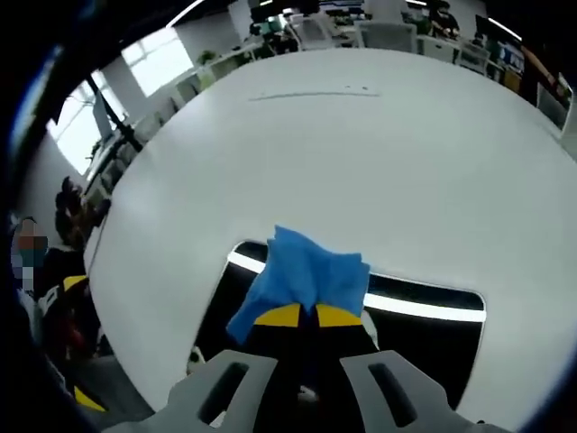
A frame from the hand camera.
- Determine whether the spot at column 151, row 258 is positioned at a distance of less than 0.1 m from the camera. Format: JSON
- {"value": false}
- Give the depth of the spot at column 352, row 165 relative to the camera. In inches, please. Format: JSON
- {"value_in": 7.6}
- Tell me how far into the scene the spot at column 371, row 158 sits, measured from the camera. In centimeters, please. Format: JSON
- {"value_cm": 19.3}
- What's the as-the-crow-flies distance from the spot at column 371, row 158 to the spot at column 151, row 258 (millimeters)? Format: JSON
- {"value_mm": 308}
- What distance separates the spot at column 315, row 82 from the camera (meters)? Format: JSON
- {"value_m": 0.347}
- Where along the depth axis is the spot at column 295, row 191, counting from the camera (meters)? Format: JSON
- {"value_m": 0.193}
